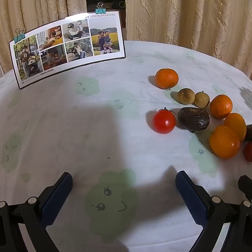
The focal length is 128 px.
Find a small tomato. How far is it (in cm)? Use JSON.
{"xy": [164, 121], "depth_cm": 12.9}
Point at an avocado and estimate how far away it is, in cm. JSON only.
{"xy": [193, 119], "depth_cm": 12.6}
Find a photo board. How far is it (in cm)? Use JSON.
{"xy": [67, 48], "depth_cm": 22.6}
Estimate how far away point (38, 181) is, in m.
0.106
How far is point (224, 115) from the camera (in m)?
0.139
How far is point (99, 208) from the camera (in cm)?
9.5
